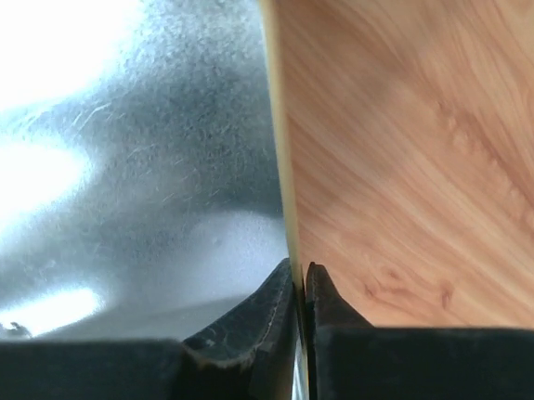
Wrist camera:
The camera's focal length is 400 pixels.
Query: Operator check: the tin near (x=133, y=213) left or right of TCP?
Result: left
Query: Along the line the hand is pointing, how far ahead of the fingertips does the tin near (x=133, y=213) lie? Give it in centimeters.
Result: 2.1
